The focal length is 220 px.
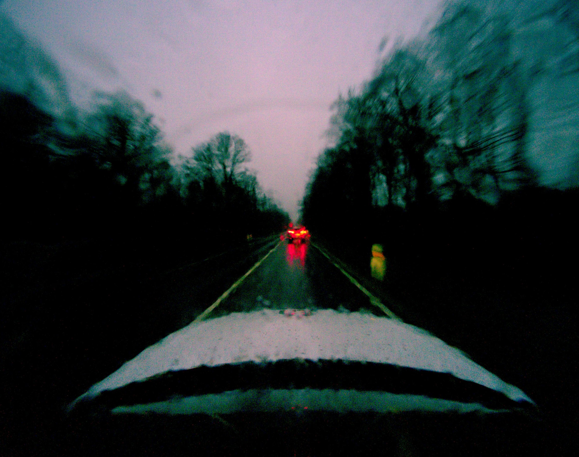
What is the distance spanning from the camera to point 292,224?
887 inches

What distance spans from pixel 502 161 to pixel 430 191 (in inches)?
205

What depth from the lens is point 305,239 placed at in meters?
22.5

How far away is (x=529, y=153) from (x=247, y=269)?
14320mm

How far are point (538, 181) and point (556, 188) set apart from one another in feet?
3.26

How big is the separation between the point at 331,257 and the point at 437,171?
942 centimetres

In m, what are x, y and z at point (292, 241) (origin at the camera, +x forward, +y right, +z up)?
(22.50, -0.10, -1.47)

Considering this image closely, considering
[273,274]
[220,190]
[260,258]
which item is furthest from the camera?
[220,190]

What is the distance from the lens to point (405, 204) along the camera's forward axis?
1740 cm

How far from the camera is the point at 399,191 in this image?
26.1m

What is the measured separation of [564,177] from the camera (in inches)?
404

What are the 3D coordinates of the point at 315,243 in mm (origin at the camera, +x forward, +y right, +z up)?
(20702, 2070, -1543)

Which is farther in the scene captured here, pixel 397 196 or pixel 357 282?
pixel 397 196

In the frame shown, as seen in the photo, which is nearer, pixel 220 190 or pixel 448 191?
pixel 448 191

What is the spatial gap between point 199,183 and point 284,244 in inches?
694

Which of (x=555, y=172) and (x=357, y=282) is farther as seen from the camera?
(x=555, y=172)

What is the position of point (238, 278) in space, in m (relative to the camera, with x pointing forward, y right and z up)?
(6.54, -1.68, -1.54)

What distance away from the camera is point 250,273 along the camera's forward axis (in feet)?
25.5

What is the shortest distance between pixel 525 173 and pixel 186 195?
2986 centimetres

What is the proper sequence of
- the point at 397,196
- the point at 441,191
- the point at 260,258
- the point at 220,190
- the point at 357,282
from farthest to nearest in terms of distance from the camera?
1. the point at 220,190
2. the point at 397,196
3. the point at 441,191
4. the point at 260,258
5. the point at 357,282

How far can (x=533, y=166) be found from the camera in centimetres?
1039

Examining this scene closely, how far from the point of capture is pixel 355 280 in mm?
6326

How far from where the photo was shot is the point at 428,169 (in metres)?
13.6
